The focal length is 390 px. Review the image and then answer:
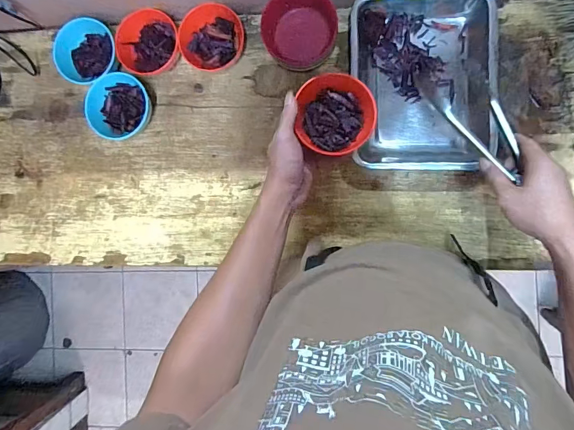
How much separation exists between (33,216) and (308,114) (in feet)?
1.84

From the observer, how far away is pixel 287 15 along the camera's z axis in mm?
569

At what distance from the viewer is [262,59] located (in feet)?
2.15

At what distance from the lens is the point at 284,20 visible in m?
0.57

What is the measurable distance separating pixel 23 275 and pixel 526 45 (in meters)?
1.64

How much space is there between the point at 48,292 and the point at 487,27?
5.381 feet

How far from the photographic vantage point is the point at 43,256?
0.74 meters

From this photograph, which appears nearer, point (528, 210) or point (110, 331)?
point (528, 210)

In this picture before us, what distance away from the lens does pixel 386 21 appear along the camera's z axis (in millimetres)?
607

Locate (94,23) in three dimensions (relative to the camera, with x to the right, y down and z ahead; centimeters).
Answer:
(-33.9, -34.0, 65.5)

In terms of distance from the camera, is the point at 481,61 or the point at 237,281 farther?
the point at 481,61

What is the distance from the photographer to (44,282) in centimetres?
150.0

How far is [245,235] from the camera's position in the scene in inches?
18.16

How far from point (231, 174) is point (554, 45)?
1.839 feet

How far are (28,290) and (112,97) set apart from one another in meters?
1.11

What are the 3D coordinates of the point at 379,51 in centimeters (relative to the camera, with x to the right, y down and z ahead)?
(15.4, -27.5, 61.7)

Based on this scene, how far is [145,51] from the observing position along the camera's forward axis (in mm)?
651

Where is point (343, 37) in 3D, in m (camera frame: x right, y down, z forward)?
(0.096, -0.306, 0.632)

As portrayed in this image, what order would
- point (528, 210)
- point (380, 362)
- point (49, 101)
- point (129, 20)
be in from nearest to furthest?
1. point (380, 362)
2. point (528, 210)
3. point (129, 20)
4. point (49, 101)

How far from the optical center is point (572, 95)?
587mm

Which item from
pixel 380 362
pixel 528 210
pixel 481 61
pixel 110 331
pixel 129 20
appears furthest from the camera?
pixel 110 331

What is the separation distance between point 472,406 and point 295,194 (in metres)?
0.30
